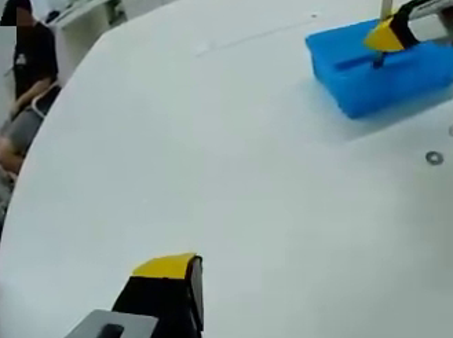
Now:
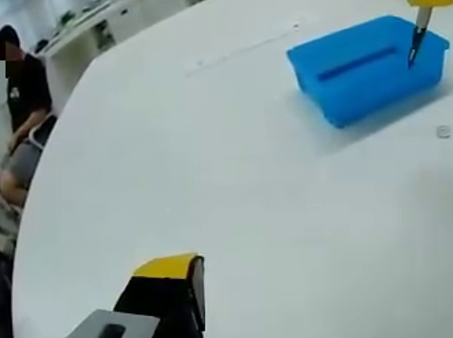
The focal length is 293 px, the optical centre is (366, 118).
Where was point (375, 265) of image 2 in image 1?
[379, 257]
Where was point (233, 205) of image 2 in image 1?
[238, 186]
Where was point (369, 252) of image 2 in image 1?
[375, 243]
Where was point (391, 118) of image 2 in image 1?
[404, 114]
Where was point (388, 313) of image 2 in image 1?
[390, 307]
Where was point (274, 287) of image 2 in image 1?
[274, 272]
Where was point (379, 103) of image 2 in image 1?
[393, 98]
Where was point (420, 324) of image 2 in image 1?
[421, 320]
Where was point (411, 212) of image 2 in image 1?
[419, 207]
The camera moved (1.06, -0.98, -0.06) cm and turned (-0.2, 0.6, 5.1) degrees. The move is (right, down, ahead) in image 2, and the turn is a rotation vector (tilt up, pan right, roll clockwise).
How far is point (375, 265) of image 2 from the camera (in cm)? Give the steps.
Same point in image 1: (379, 257)
Lens distortion: too large to triangulate
Depth by eye ~ 20.3 cm
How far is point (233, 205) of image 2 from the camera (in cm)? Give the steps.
Same point in image 1: (238, 186)
Lens distortion: too large to triangulate
Depth by eye ~ 25.2 cm
